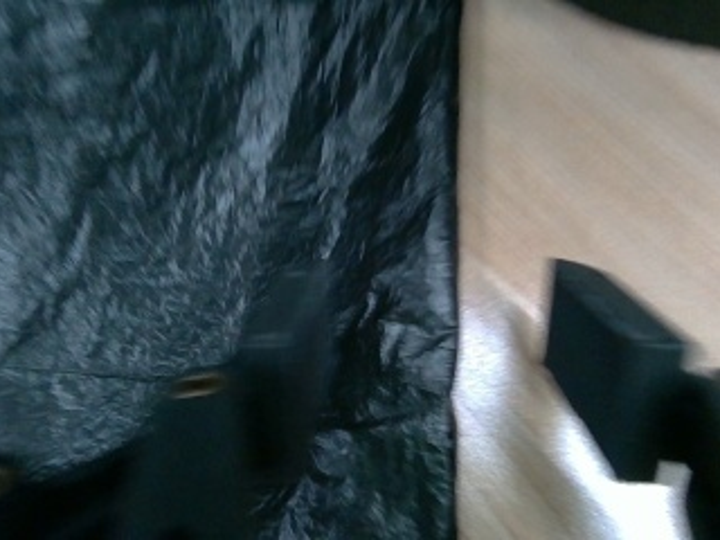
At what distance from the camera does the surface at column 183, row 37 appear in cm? 15.4
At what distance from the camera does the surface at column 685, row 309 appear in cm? 11.3
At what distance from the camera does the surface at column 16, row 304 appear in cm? 11.8
